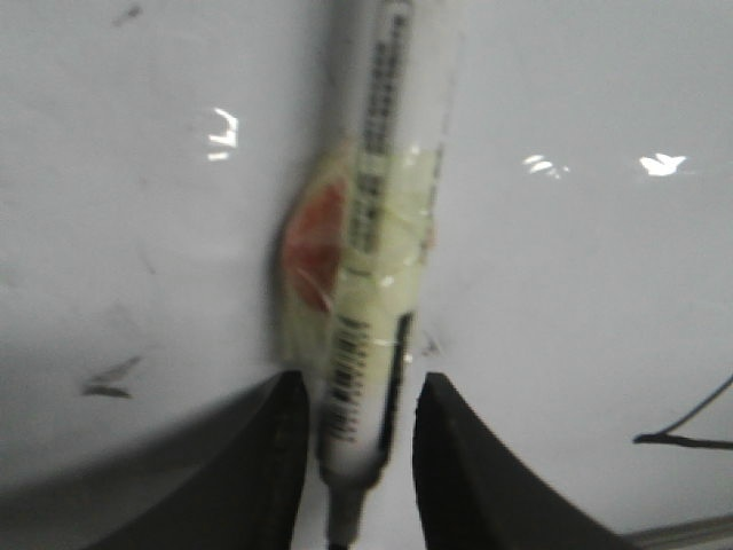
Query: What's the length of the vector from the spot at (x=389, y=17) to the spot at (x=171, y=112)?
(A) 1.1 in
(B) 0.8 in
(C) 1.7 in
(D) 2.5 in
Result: (C)
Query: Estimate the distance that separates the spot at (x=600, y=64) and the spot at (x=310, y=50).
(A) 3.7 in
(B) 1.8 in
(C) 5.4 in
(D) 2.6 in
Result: (D)
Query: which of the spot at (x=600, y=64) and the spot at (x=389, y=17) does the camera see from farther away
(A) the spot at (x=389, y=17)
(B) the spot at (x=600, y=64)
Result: (B)
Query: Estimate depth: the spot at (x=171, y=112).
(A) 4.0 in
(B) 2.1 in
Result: (A)
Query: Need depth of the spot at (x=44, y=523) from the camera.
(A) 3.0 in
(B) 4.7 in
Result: (B)
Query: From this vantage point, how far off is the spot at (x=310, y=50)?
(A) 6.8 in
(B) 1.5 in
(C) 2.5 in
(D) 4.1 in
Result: (D)
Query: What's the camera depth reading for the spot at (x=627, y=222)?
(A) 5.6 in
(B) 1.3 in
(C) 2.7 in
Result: (A)
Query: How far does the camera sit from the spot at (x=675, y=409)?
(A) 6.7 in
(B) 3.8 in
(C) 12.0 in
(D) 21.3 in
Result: (A)
